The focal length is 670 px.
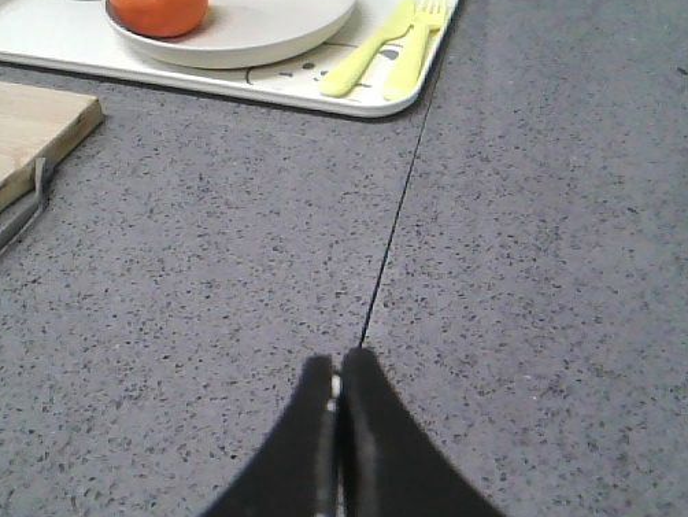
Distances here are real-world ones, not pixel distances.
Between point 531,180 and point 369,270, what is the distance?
0.123m

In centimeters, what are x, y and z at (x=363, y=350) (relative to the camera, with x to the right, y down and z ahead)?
(0.3, 1.5, 11.3)

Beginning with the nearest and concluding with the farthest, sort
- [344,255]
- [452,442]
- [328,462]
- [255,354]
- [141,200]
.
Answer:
[328,462]
[452,442]
[255,354]
[344,255]
[141,200]

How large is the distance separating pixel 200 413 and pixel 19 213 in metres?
0.161

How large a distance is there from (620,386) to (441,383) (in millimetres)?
75

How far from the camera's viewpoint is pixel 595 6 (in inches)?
22.63

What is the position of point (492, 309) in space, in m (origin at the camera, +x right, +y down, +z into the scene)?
(0.071, 0.024, 0.324)

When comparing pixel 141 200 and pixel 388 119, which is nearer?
pixel 141 200

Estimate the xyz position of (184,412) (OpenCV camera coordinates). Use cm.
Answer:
(-6.6, 6.3, 28.3)

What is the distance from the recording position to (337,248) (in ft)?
1.159

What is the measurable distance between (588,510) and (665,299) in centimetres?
12.2

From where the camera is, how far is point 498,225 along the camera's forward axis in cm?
36.7

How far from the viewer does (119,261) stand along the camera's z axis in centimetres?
34.7

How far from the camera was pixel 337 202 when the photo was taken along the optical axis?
382 mm

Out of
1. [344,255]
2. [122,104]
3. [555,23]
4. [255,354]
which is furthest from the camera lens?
[555,23]

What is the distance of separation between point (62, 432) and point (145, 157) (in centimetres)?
19.2

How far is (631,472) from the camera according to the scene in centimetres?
26.4

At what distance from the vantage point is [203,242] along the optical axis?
358mm

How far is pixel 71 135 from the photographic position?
1.357 ft

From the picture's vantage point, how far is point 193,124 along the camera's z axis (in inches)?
17.42

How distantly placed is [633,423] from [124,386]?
21.1 centimetres

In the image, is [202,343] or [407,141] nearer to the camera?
[202,343]

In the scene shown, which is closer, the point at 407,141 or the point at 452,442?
the point at 452,442
